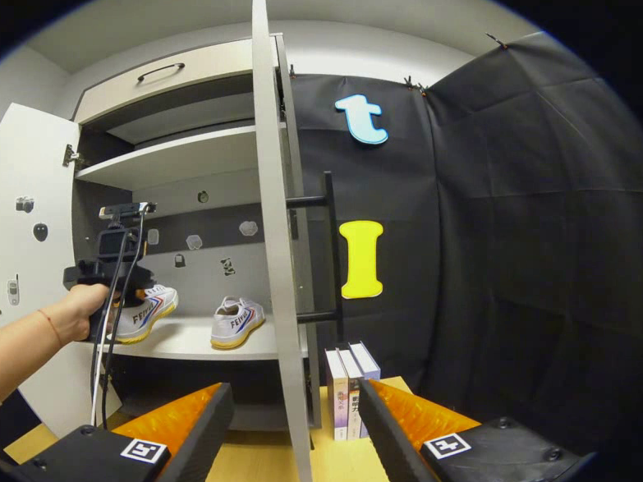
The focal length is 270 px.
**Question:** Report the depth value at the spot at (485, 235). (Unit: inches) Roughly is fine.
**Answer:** The z-distance from the camera to the spot at (485, 235) is 31 in.

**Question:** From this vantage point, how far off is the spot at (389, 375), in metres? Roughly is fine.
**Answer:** The depth of the spot at (389, 375) is 1.01 m.

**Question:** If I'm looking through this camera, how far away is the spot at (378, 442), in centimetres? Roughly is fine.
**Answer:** From the viewpoint of this photo, the spot at (378, 442) is 8 cm away.

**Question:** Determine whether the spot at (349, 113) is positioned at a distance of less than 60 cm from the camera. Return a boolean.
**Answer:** False

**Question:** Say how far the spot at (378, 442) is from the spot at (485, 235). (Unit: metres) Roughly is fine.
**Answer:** The distance of the spot at (378, 442) from the spot at (485, 235) is about 0.91 m.

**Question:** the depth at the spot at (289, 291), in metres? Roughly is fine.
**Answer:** Seen from the camera, the spot at (289, 291) lies at a depth of 0.16 m.

